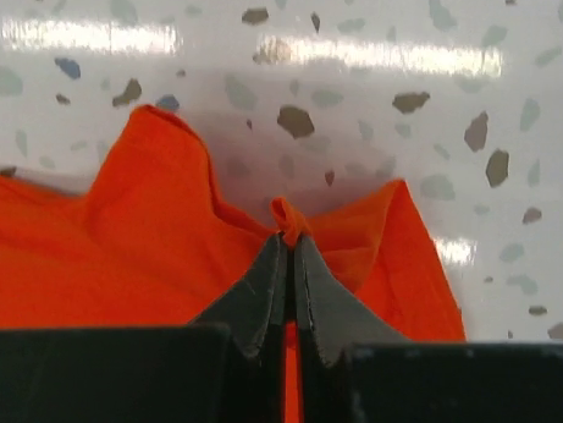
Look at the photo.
The surface at (506, 291) lies at a distance from the surface at (434, 77) of about 13.0 cm.
The camera is separated from the surface at (423, 138) by 25.6 cm.
The depth at the surface at (186, 231) is 25.6 cm.
In this image, the depth of the surface at (224, 114) is roughly 25.9 cm.
The distance between the camera and the surface at (469, 139) comes out to 25.4 cm.
